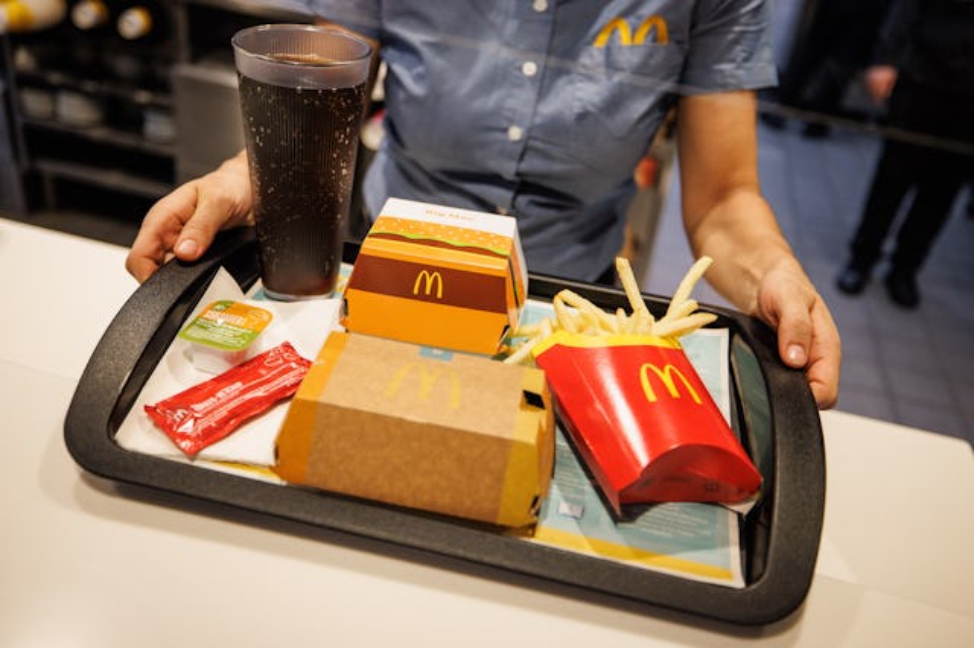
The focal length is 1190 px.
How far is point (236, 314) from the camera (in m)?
0.723
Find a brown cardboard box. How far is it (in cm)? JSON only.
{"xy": [422, 431], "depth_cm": 61.2}
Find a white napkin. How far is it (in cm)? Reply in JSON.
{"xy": [186, 376], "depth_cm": 70.2}
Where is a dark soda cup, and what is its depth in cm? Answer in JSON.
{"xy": [300, 149], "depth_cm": 71.4}
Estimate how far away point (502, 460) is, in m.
0.611
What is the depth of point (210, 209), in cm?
77.9
